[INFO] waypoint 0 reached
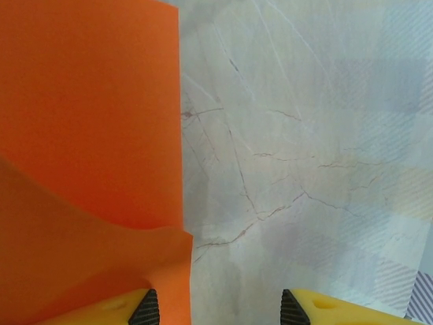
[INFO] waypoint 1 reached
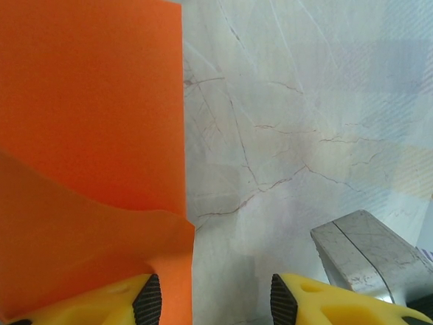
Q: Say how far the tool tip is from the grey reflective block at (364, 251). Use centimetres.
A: 4.9 cm.
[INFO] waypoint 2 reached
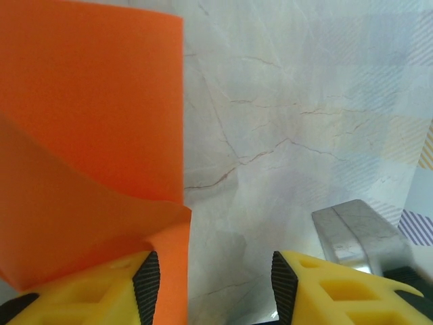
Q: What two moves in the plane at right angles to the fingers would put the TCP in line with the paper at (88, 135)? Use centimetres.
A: Left: 3.4 cm, up: 4.8 cm.
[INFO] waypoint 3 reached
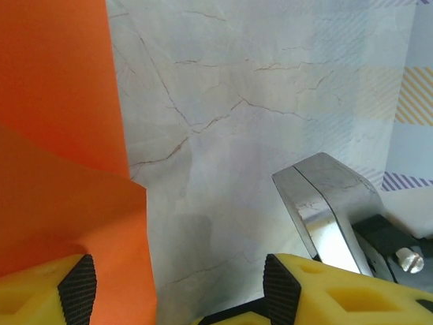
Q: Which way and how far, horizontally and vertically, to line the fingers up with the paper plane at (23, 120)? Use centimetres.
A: Left: 3.8 cm, up: 4.7 cm.
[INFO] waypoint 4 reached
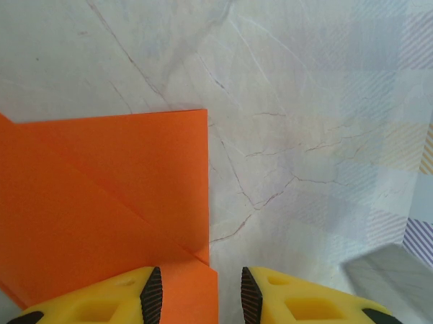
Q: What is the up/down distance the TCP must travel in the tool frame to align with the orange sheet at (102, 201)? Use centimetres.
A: Up: 3.3 cm.
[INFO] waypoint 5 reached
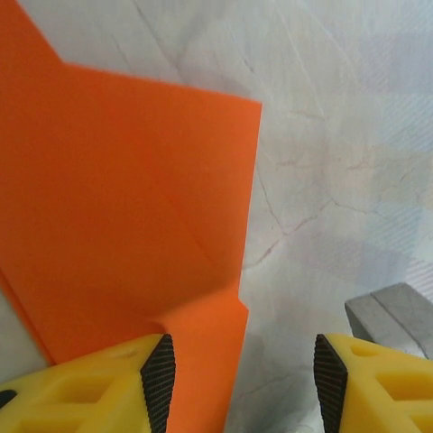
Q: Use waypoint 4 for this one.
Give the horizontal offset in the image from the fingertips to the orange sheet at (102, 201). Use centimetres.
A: Left: 2.6 cm.
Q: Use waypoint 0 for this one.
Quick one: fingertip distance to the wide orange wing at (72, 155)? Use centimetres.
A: 5.9 cm.
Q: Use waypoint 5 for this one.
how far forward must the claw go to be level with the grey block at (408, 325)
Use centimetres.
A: 1.1 cm.
